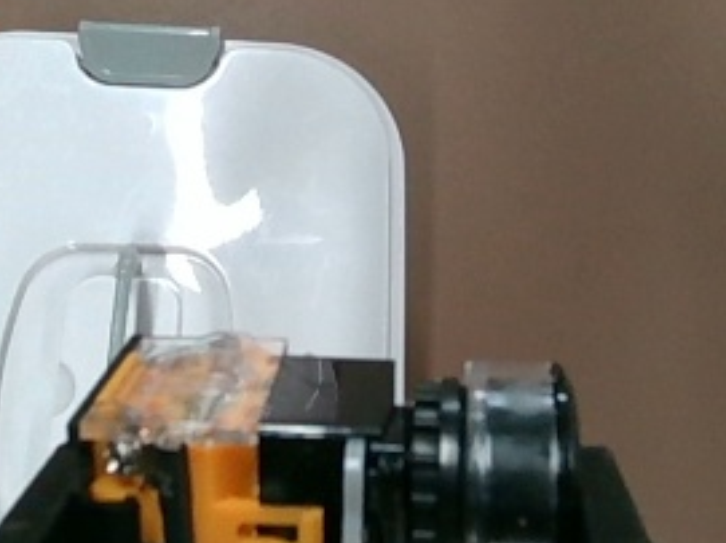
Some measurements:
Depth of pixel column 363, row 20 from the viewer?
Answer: Close to 0.645 m.
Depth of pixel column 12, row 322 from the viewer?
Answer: Close to 0.448 m.
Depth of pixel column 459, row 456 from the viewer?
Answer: Close to 0.141 m.
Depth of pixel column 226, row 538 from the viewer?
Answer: Close to 0.138 m.
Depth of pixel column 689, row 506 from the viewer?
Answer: Close to 0.592 m.
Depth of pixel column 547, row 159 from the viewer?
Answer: Close to 0.631 m.
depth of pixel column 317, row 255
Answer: Somewhere near 0.457 m.
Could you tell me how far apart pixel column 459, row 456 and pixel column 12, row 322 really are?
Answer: Straight line: 0.347 m.
